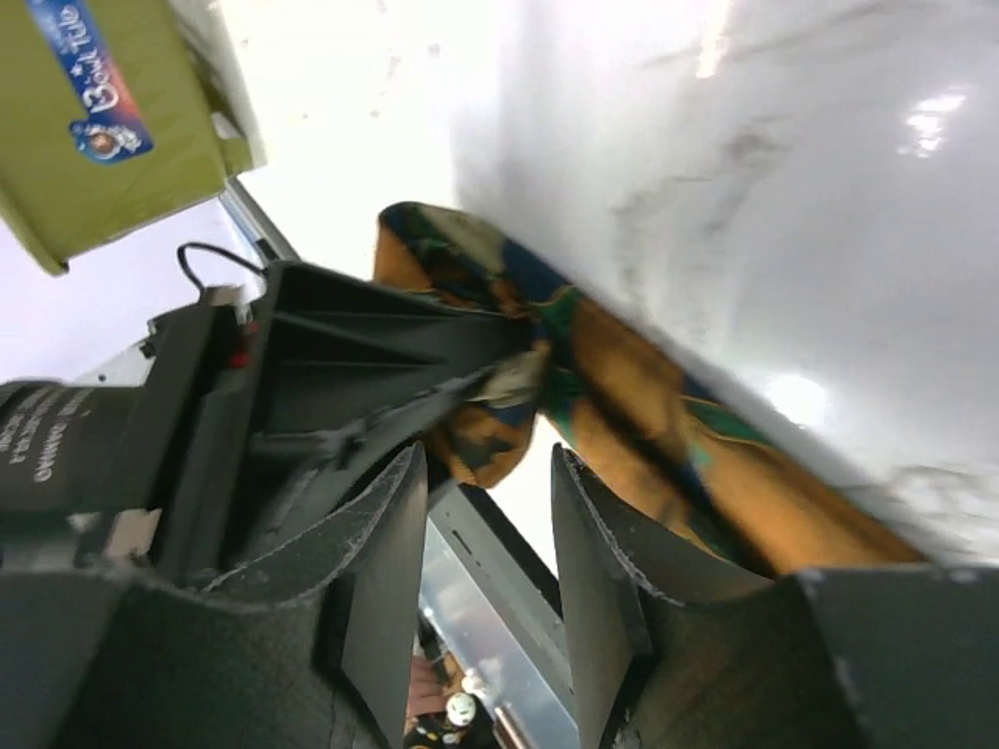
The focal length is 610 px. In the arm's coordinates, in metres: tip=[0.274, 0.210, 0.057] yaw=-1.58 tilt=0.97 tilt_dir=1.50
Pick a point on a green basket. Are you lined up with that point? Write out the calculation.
Green basket: at (102, 66)
Going straight down, the gripper lands at: (623, 383)
Error right in the picture ≈ -0.401 m
Error up in the picture ≈ -0.019 m, after correcting for the viewing angle (in raw pixels, the point is above the landing spot)
Picture right, in the arm's axes = (cos(yaw), sin(yaw)) = (cos(-1.58), sin(-1.58)) = (-0.009, -1.000)
Picture up, in the arm's axes = (-sin(yaw), cos(yaw)) = (1.000, -0.009)
Move = error right × picture right + error up × picture up = -0.401 × (-0.009, -1.000) + (-0.019) × (1.000, -0.009) = (-0.015, 0.401) m
Goal = tip + move = (0.274, 0.210) + (-0.015, 0.401) = (0.259, 0.611) m
Distance to move = √((-0.015)² + 0.401²) = 0.401 m
Lined up (within 0.02 m)? 0.401 ≥ 0.02, so no
